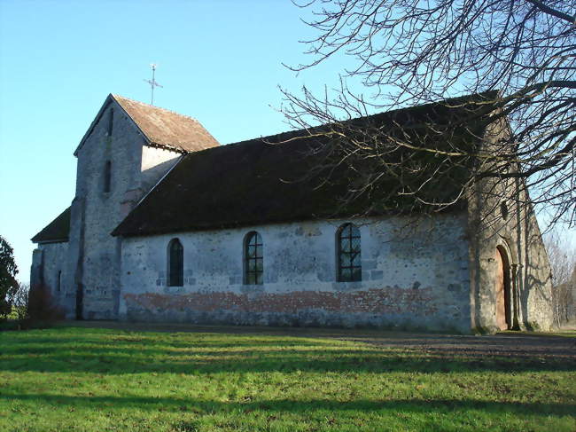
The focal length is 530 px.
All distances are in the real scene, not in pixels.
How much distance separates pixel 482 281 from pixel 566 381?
7.13 m

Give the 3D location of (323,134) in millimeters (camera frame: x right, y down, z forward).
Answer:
(556, -1295, 8406)

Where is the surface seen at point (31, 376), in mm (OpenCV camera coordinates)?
(-4916, 3074, 10141)

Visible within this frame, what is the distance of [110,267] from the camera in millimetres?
24953

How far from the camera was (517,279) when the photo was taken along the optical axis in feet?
57.8

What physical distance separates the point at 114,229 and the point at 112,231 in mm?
377

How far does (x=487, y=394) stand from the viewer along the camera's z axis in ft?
24.9

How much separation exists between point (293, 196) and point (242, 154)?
6.15 metres

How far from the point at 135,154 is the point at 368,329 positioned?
14725mm

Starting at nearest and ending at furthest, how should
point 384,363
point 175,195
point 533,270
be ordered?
point 384,363 → point 533,270 → point 175,195

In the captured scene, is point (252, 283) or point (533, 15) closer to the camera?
point (533, 15)

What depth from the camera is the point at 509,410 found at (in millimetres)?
6898

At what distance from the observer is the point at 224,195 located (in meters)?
20.8

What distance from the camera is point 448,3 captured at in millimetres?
8430

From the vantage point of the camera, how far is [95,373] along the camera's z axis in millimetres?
10273

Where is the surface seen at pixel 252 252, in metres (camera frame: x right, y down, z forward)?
(-1.25, 1.30, 18.95)

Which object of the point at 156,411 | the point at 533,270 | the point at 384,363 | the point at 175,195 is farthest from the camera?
the point at 175,195

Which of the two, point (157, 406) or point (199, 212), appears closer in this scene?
point (157, 406)

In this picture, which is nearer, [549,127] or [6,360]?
[549,127]

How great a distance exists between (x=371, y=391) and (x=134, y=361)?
5.37 m

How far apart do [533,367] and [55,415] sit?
25.5 feet

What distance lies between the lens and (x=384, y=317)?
15711mm

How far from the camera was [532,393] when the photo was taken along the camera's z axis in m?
7.63
